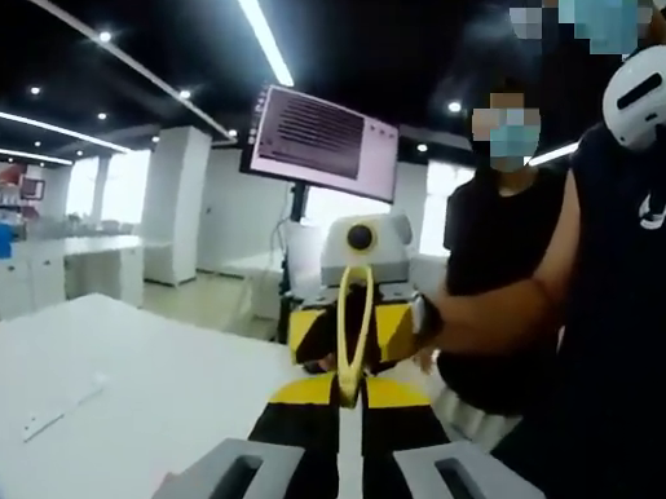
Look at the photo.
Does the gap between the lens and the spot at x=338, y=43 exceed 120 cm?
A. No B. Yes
B
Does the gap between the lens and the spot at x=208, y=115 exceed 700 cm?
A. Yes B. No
B
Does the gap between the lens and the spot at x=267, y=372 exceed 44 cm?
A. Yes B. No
A
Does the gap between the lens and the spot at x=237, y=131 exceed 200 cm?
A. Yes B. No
A
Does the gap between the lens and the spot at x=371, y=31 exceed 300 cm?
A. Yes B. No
B
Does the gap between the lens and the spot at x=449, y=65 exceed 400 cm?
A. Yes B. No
B
